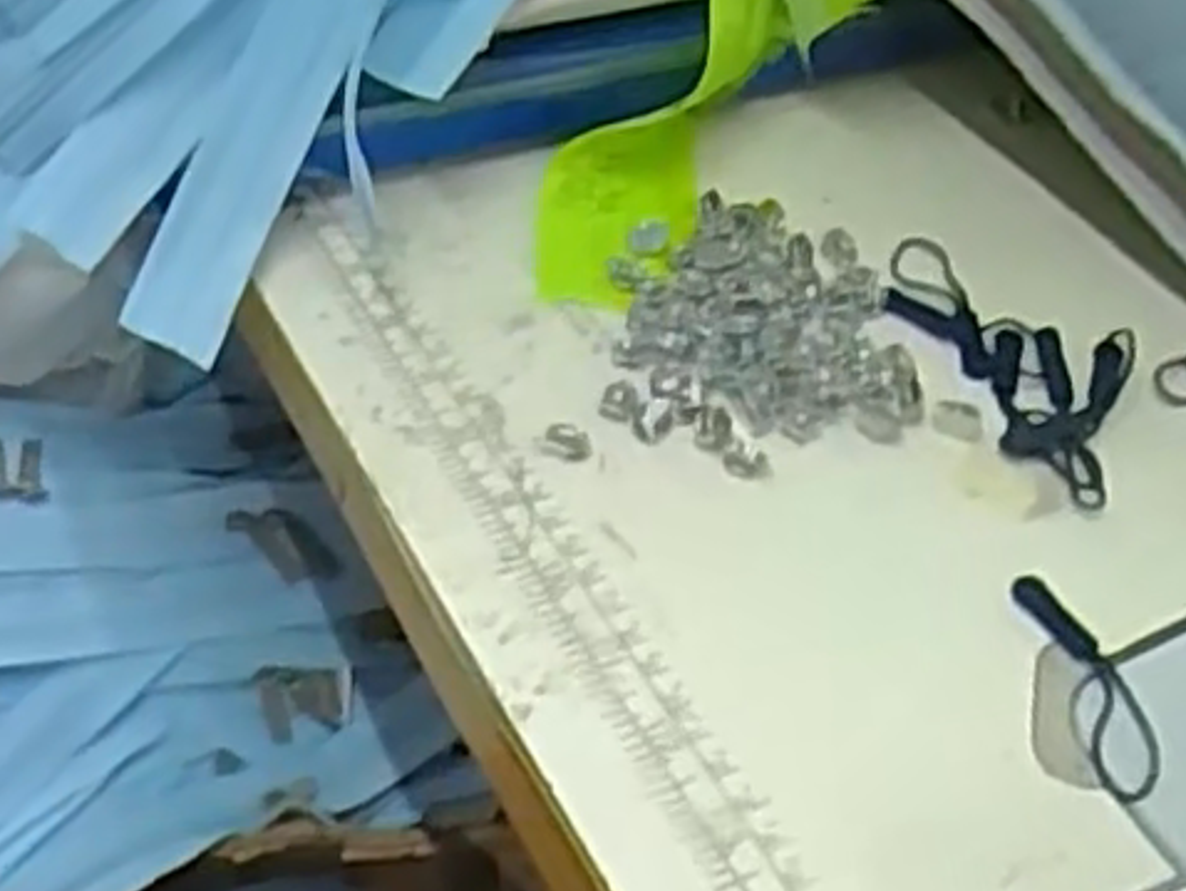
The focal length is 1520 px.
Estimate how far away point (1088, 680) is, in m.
0.385
